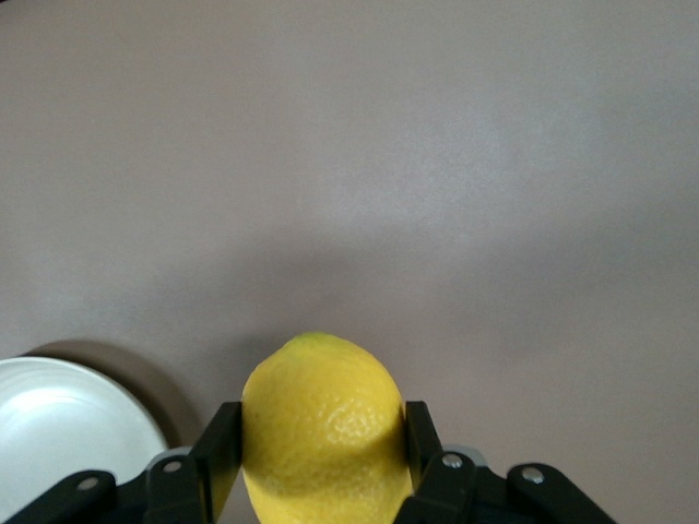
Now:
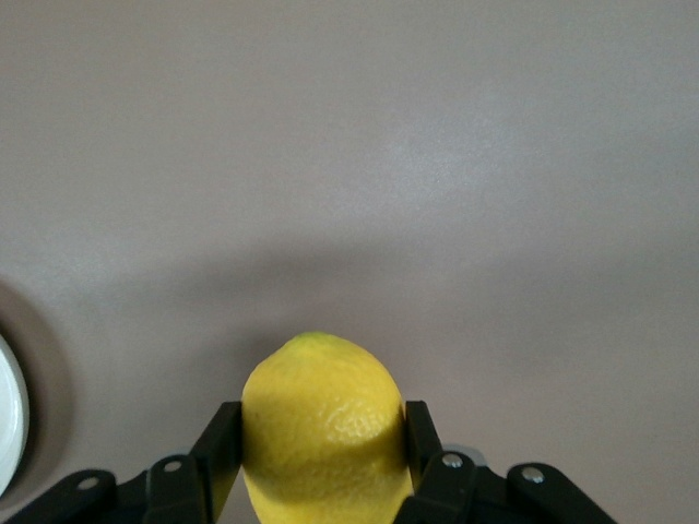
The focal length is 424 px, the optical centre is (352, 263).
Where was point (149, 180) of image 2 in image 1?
[272, 241]
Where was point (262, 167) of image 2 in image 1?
[382, 217]
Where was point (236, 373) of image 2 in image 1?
hidden
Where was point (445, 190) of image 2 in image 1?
[561, 222]
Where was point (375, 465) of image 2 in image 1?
moved
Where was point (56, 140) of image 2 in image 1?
[179, 211]
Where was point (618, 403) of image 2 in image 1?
out of view
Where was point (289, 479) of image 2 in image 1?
moved
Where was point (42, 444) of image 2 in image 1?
hidden
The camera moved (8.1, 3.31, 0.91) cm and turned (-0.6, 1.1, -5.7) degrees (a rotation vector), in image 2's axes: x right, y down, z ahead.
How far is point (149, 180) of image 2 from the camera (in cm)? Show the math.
Match in image 1: (272, 241)
Lens distortion: small
With the camera's turn undone = (272, 241) rotated by (0.6, -1.1, 5.7) degrees = (266, 228)
Shift in x = 266 - 149 = 117 px
Pixels from centre = 266 - 352 = -86 px
Depth = (focal length · move right - pixels from centre · move ahead) / shift = (424 · 8.1 - (-86) · 0.91) / 117 = (3434.4 - (-78.26)) / 117 = 3512.66 / 117 = 30.0 cm
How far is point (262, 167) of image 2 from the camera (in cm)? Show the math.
Match in image 1: (382, 217)
Lens distortion: small
With the camera's turn undone = (382, 217) rotated by (0.6, -1.1, 5.7) degrees = (379, 215)
Shift in x = 379 - 262 = 117 px
Pixels from centre = 379 - 352 = 27 px
Depth = (focal length · move right - pixels from centre · move ahead) / shift = (424 · 8.1 - 27 · 0.91) / 117 = (3434.4 - 24.57) / 117 = 3409.83 / 117 = 29.1 cm
